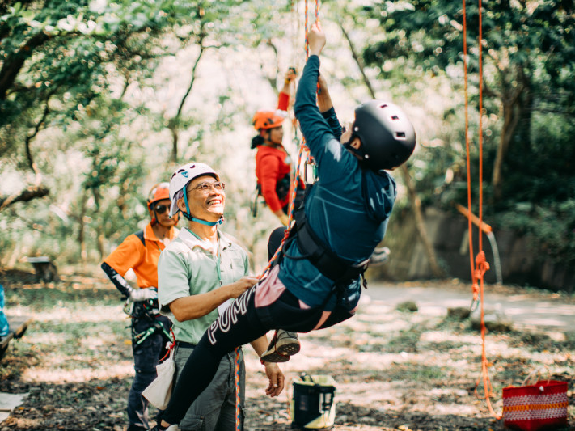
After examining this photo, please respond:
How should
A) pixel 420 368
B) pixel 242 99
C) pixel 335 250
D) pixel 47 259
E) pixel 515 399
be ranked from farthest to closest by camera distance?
1. pixel 242 99
2. pixel 47 259
3. pixel 420 368
4. pixel 515 399
5. pixel 335 250

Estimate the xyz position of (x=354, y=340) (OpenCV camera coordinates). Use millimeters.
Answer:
(1055, 1956, 8085)

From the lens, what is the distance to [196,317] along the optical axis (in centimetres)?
261

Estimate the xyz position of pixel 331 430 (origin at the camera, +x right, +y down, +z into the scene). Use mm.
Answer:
(385, 1897, 4540)

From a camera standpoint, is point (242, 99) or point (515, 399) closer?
point (515, 399)

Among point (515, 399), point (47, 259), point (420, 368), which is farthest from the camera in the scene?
point (47, 259)

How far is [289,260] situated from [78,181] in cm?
1731

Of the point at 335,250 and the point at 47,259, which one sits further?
the point at 47,259

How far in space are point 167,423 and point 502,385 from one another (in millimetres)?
4425

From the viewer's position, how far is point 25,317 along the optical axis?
6717mm

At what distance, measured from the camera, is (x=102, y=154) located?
11403 mm

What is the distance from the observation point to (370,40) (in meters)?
15.9

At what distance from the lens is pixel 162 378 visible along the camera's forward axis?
9.16ft

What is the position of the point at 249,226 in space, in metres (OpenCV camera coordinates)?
(-1.36, 0.41, 18.53)

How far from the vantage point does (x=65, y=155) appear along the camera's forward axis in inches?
719

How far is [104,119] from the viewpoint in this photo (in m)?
10.2

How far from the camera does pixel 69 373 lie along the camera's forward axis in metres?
6.18

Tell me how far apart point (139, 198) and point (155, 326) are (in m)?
9.26

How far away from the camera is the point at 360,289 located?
2.76 metres

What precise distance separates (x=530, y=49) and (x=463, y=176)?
6604mm

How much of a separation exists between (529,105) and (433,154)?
3.28 metres

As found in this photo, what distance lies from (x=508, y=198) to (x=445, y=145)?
9.61 feet

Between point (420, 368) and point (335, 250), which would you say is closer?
point (335, 250)
